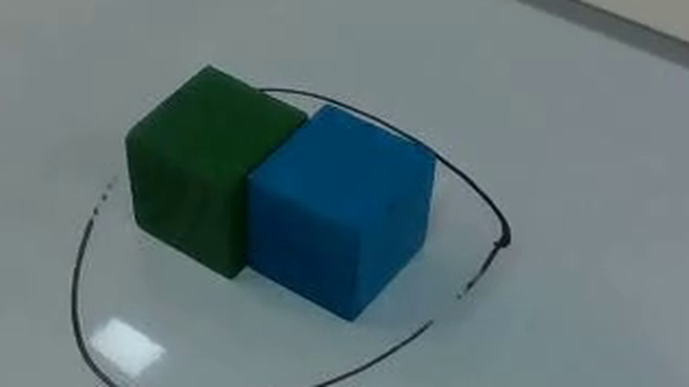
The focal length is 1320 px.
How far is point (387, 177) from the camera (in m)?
0.471
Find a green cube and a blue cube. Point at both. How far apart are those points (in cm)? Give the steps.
Green cube: pixel (196, 148), depth ≈ 48.0 cm
Blue cube: pixel (342, 196), depth ≈ 46.4 cm
Gap in the image plane ≈ 5.5 cm
Depth gap = 48.0 − 46.4 = 1.6 cm
Distance = √(gap in the image plane² + depth gap²) = √(5.5² + 1.6²) = 5.7 cm
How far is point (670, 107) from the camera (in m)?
0.575
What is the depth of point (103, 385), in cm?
47.3
